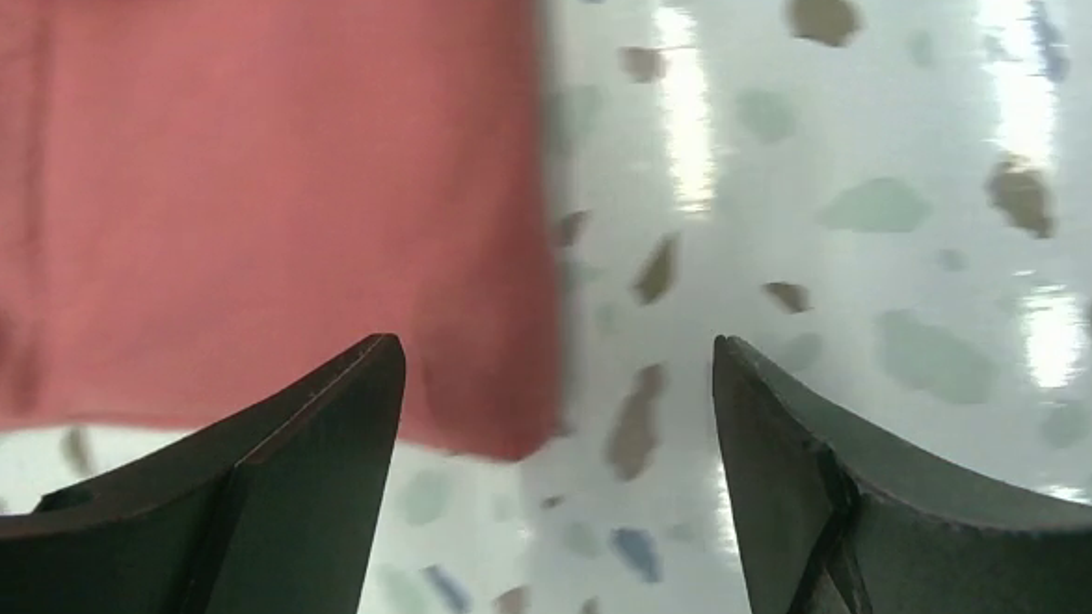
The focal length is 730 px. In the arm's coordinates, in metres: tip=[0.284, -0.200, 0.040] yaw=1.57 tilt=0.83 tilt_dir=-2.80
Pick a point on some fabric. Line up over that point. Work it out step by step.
Fabric: at (263, 90)
Going straight down, the gripper lands at: (610, 318)
Offset right in the picture ≈ -0.100 m
Offset up in the picture ≈ 0.059 m
Picture right, in the arm's axes = (cos(yaw), sin(yaw)) = (cos(1.57), sin(1.57)) = (0.001, 1.000)
Picture up, in the arm's axes = (-sin(yaw), cos(yaw)) = (-1.000, 0.001)
Move = offset right × picture right + offset up × picture up = -0.100 × (0.001, 1.000) + 0.059 × (-1.000, 0.001) = (-0.059, -0.100) m
Target = tip + move = (0.284, -0.200) + (-0.059, -0.100) = (0.225, -0.300) m
Distance to move = √((-0.059)² + (-0.100)²) = 0.116 m
Lined up before the move (within 0.02 m)? 0.116 ≥ 0.02, so no
